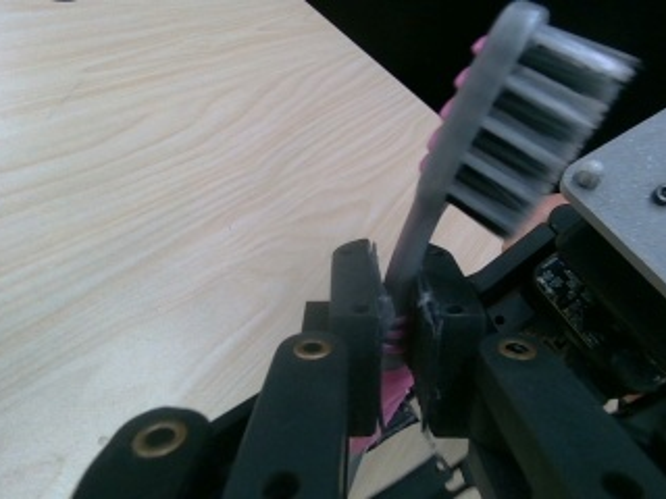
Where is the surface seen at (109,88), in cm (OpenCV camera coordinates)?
(-14.3, -10.3, 29.2)

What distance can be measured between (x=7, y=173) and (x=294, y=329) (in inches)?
6.49

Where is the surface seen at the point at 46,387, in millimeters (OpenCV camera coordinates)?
(-115, 56, 183)

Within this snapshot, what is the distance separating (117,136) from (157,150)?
2.3 cm

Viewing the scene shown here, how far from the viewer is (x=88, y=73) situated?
0.292 m

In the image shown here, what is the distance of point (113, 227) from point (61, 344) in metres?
0.067

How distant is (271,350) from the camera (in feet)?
0.774

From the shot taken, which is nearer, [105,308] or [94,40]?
[105,308]

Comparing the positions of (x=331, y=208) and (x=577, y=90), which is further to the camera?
(x=331, y=208)

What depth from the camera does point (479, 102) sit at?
0.075 meters

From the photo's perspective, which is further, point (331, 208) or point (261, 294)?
point (331, 208)

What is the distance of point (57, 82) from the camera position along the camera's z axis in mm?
277

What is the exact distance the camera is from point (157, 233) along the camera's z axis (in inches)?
9.69

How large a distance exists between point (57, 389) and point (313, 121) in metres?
0.264

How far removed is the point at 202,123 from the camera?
31.1 cm

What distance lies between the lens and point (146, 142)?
28.0 centimetres

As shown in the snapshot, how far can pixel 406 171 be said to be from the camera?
0.388 m
